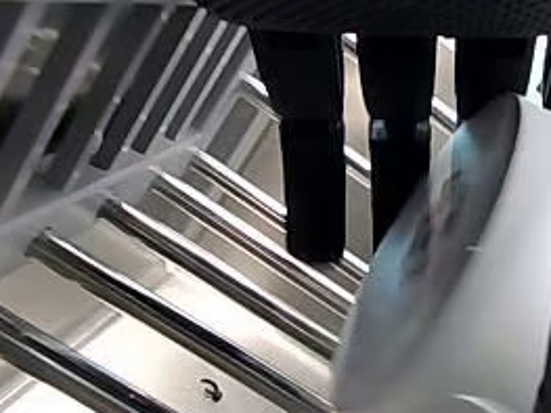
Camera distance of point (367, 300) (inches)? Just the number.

4.8

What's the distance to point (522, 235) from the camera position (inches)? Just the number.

3.6

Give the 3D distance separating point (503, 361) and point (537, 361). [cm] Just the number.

0.5

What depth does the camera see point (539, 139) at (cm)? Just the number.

9.4

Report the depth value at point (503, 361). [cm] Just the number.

9.3

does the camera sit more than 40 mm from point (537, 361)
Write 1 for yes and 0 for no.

1

